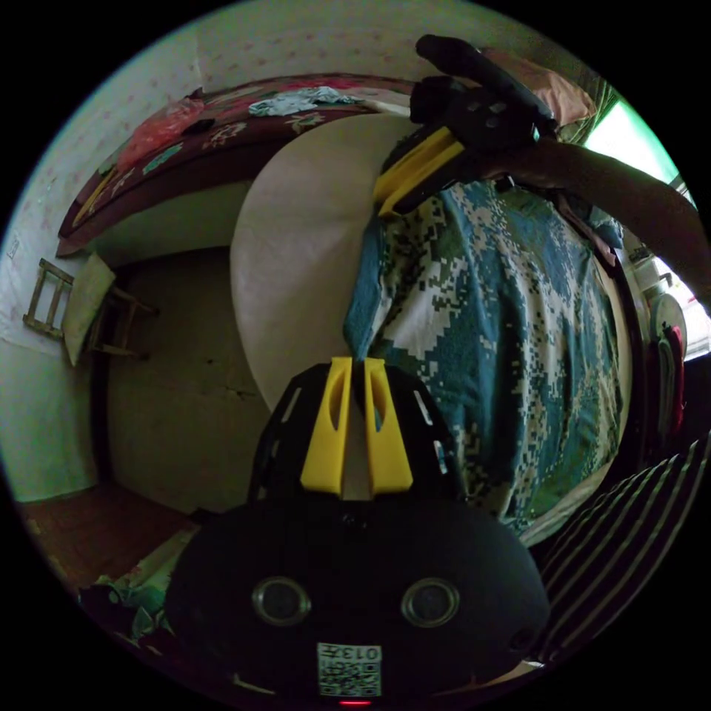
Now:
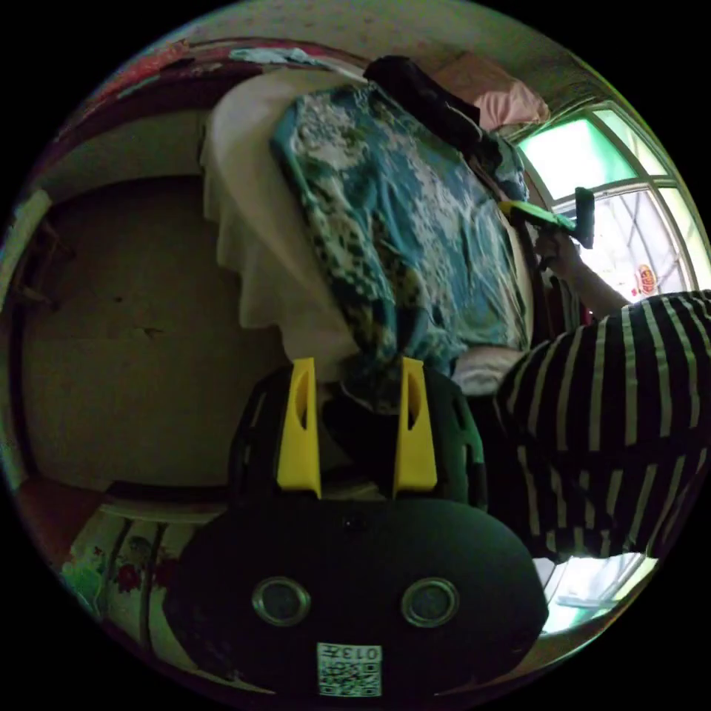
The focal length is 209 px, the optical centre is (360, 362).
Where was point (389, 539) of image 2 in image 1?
on the gripper
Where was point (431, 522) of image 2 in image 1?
on the gripper
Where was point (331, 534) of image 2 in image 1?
on the gripper
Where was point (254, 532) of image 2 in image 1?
on the gripper
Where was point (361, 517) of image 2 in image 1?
on the gripper
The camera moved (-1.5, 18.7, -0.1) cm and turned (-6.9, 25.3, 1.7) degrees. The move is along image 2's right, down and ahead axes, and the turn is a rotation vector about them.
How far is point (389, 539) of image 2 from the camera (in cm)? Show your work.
Same point in image 1: it moves with the camera, so can't triangulate
Estimated depth: about 4.2 cm
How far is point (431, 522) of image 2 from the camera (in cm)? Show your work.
Same point in image 1: it moves with the camera, so can't triangulate
Estimated depth: about 4.5 cm
